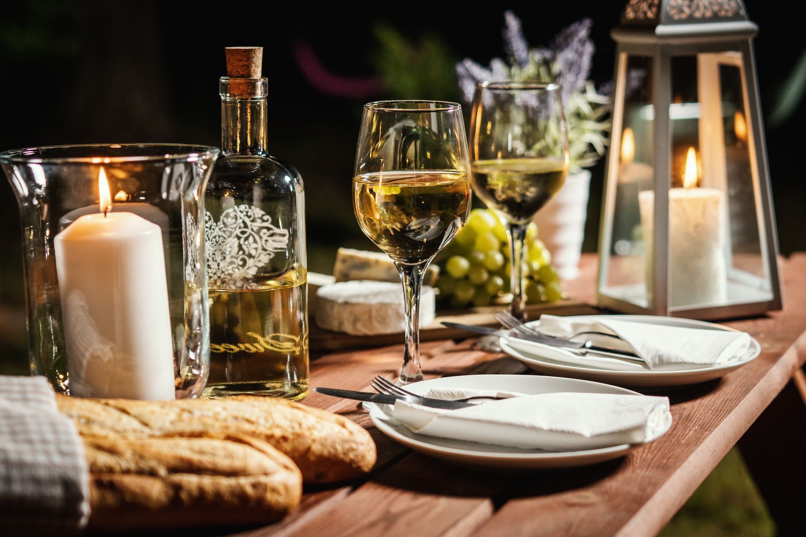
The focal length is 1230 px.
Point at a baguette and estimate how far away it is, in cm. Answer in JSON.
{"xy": [239, 417], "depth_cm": 80.2}
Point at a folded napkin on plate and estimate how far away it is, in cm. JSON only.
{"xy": [545, 421], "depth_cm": 81.5}
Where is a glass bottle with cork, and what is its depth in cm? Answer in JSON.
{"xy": [253, 249], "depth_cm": 94.3}
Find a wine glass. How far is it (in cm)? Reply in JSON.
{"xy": [413, 192], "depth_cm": 93.2}
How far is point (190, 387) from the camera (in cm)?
87.3
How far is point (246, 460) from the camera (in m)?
0.738
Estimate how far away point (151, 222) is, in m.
0.832
